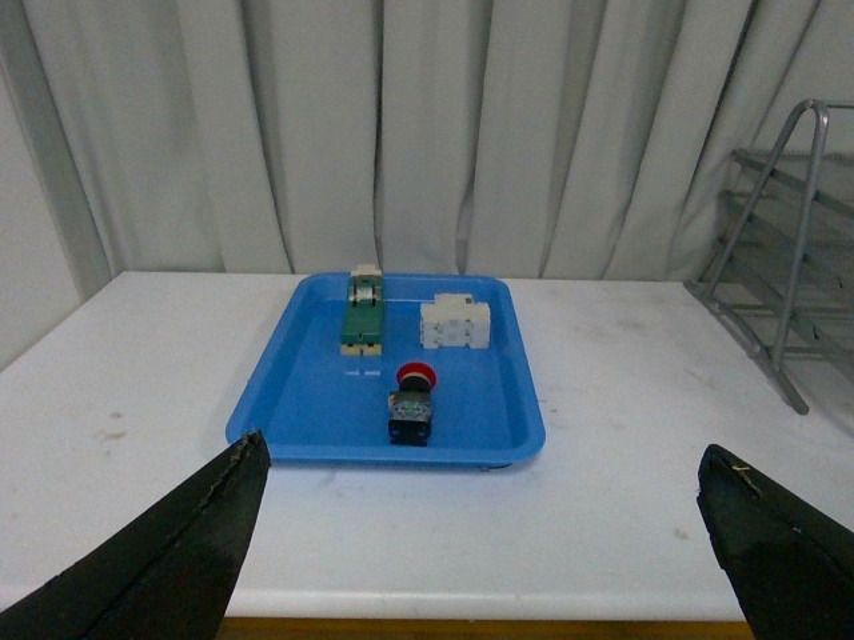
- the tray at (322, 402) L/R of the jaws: Left.
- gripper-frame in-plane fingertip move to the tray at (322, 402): 11 cm left, then 25 cm down.
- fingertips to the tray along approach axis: 34 cm.
